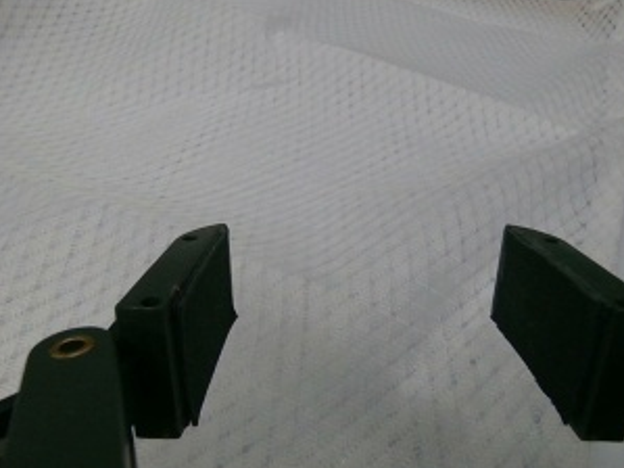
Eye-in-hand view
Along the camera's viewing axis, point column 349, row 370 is 134 mm out.
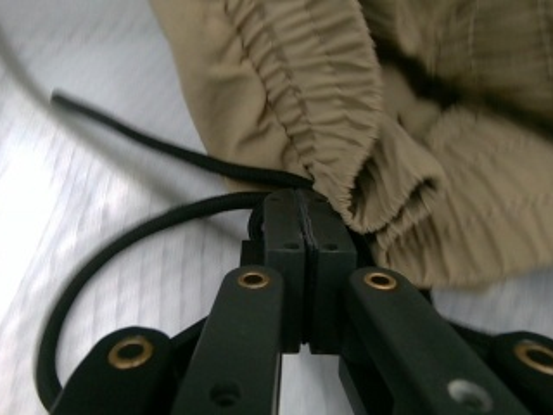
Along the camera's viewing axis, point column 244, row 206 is 123 mm out.
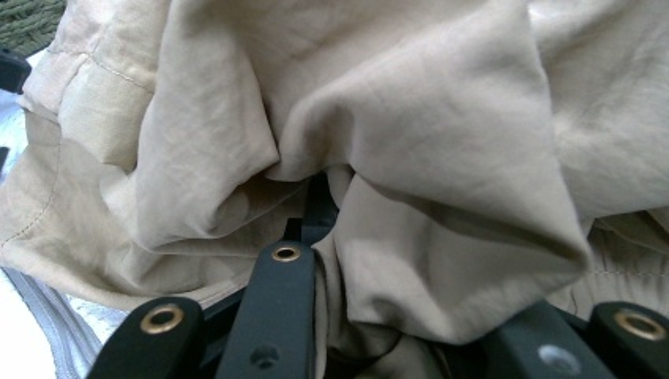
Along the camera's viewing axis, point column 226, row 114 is 76 mm out.
